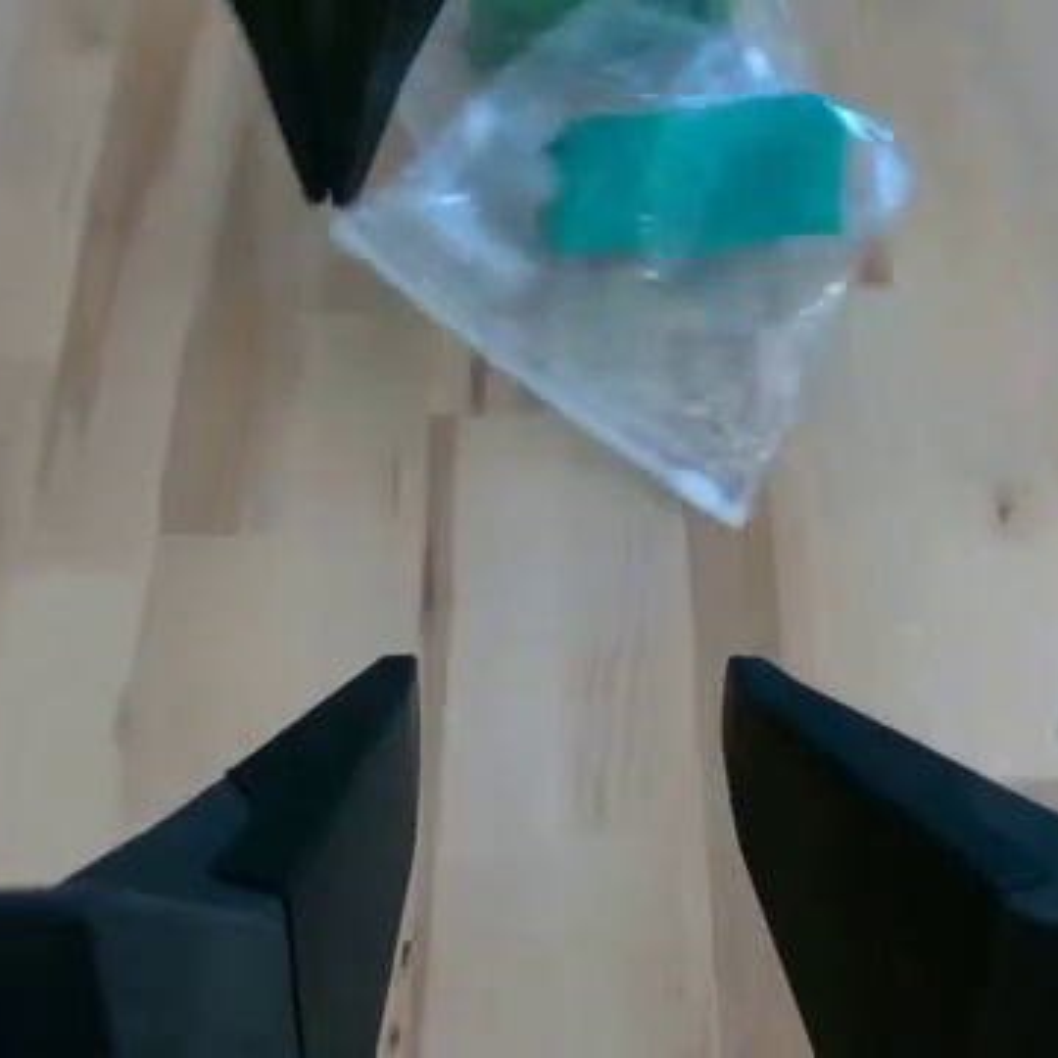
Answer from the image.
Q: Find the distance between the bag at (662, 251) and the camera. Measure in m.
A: around 0.357 meters
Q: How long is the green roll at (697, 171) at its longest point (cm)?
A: around 10.9 centimeters
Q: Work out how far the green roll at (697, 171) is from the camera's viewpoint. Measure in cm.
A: around 36.1 centimeters
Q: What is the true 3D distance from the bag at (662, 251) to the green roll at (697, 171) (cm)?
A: around 3.5 centimeters
